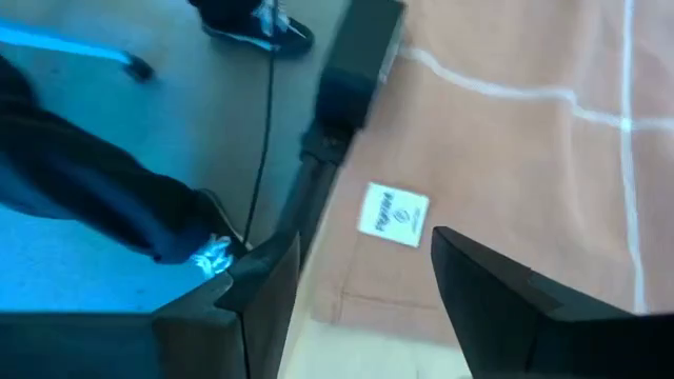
Teleop check — nudging the hand 8 cm forward, would it still be short of the small white label?
Nope

For alignment with the small white label, what lateral step should the arm take in centimetres? Answer in a sentence.
That's 1.7 cm to the right.

